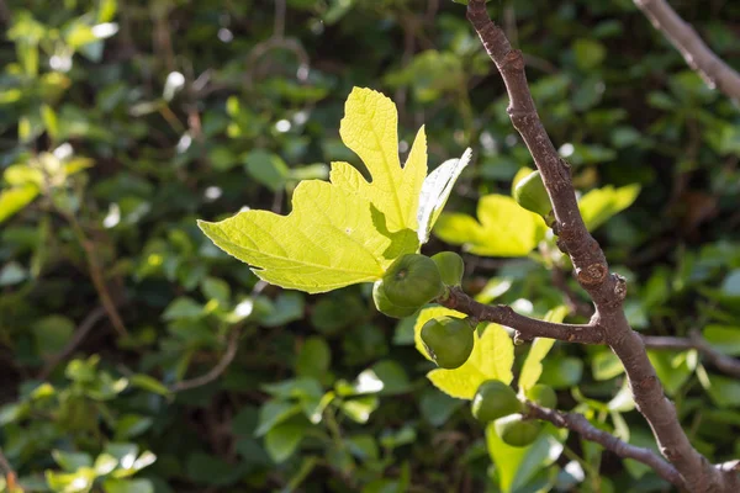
Is the young fig fruit at (x=412, y=281) more than 4 centimetres wide, edge to edge?
No
Please work out how wide the brown branch at (x=522, y=321) is. I need it in cm.
0.9 centimetres
Where along the depth axis is the young fig fruit at (x=412, y=281), counting from the camera in cm?
50.1 centimetres
What does the brown branch at (x=522, y=321) measure lengthwise in cm?
6.6 centimetres
Not the length, the width: how wide is the thin twig at (x=607, y=441) in cm?
0.7 centimetres
